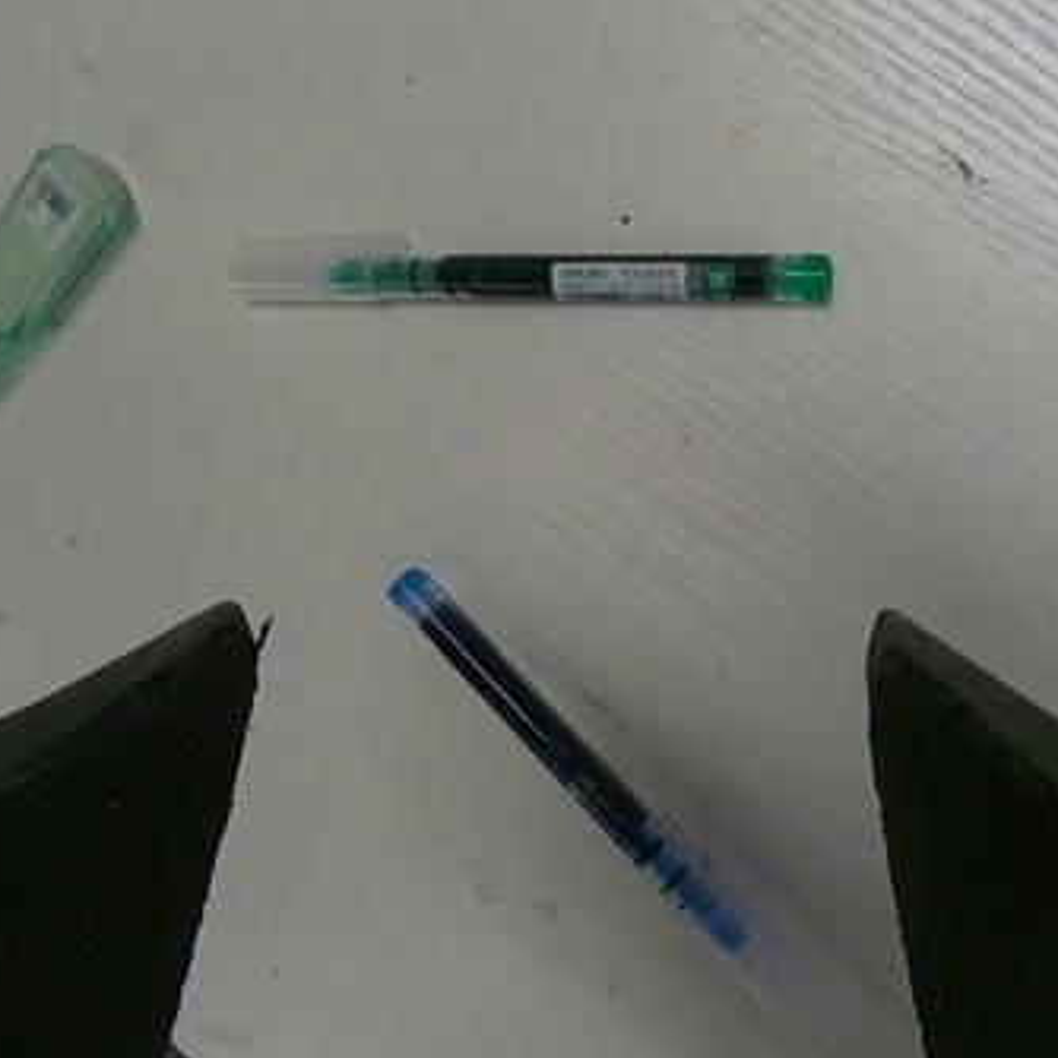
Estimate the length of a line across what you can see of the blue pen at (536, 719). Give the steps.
Physical size ≈ 12.4 cm
Opposite edges: (404, 578), (778, 978)
Size in pixels = sqrt((778 - 404)^2 + (978 - 578)^2) = 548 px
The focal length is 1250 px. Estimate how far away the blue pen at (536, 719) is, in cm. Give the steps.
Depth = focal length * physical size / size in pixels = 1250 * 12.4 / 548 = 28.3 cm
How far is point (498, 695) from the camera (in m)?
0.285
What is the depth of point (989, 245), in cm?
24.3
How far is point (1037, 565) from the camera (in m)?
0.246
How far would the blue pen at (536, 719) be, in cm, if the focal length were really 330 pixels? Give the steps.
Depth = focal length * physical size / size in pixels = 330 * 12.4 / 548 = 7.5 cm
